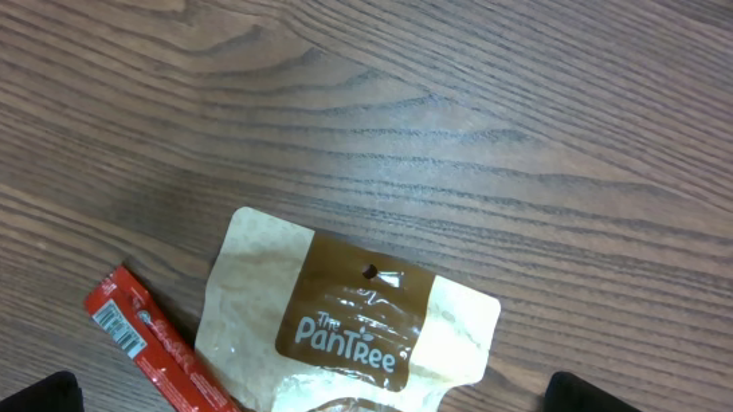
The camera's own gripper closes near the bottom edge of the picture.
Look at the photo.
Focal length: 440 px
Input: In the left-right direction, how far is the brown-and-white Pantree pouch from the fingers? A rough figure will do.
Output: 19 mm to the right
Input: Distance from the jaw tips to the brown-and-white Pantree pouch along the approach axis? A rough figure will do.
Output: about 106 mm
